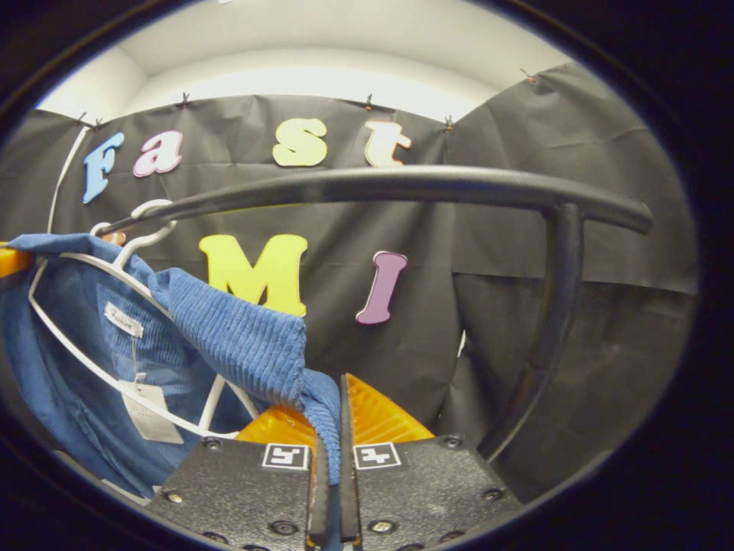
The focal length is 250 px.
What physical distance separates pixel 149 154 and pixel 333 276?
3.007ft

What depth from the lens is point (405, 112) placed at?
893mm

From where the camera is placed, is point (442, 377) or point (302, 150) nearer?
point (302, 150)

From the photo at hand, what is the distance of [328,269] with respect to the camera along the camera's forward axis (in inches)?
31.21

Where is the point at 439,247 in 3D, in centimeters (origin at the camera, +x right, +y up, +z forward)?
(28.1, 12.2, 90.9)

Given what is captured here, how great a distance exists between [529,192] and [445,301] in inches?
34.06

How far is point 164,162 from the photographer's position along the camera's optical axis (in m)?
0.560

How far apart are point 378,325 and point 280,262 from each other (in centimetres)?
42.0

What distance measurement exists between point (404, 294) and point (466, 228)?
1.198 ft

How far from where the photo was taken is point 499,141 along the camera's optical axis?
0.643 metres

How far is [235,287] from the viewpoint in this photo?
70.3cm

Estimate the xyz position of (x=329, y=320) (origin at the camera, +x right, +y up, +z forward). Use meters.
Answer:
(-0.125, -0.171, 0.797)

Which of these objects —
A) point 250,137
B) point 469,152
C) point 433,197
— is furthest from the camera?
point 469,152

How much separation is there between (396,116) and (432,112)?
256mm

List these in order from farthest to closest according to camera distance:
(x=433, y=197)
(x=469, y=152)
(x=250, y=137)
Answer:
(x=469, y=152), (x=250, y=137), (x=433, y=197)

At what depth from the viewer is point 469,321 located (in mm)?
805

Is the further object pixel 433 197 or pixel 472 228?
pixel 472 228

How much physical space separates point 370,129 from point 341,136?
0.137 meters

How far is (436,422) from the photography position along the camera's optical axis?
88.4 centimetres

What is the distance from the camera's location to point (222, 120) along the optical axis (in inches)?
24.99

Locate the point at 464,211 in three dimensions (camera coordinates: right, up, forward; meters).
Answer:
(0.382, 0.276, 0.859)

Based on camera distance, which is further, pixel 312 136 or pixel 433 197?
pixel 312 136

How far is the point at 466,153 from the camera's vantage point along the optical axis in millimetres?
837
